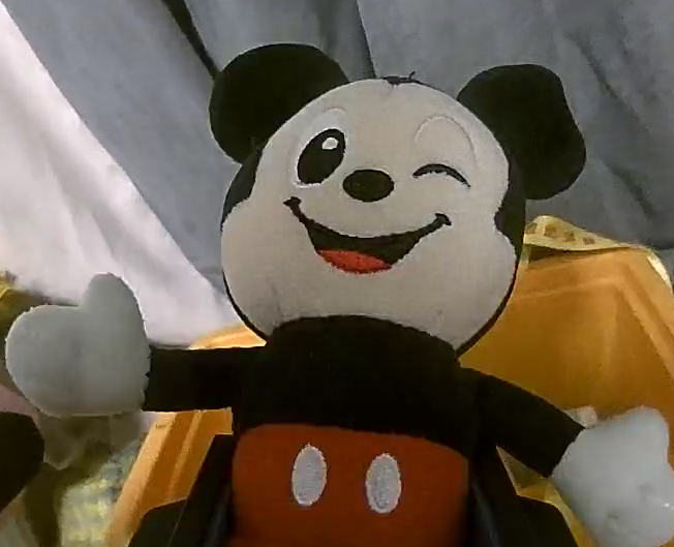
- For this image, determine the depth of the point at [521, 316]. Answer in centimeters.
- 38.0 centimeters
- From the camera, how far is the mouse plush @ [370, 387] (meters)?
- 0.103 meters
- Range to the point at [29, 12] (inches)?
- 14.5 inches
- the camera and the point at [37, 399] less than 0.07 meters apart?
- nope
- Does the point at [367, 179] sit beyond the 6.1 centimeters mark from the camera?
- yep
